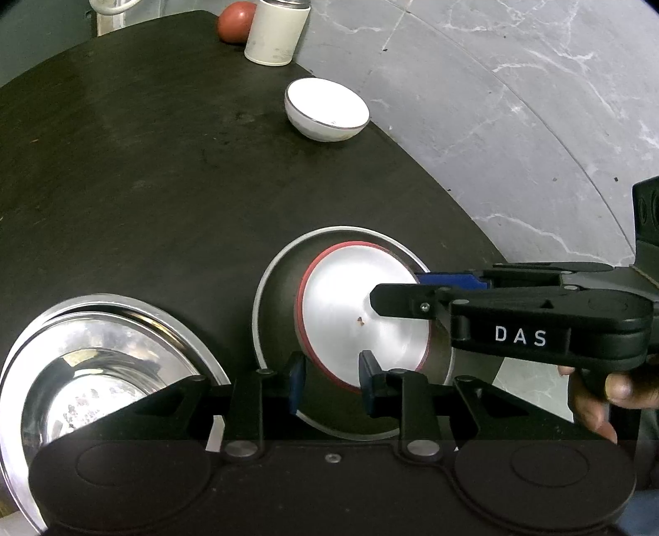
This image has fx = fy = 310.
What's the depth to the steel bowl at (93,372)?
13.5 centimeters
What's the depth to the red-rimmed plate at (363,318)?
16.9 centimeters
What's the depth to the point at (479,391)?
8.1 centimeters
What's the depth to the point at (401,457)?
5.2 centimeters
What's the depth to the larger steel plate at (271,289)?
16.1 centimeters
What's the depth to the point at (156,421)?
6.1 centimeters
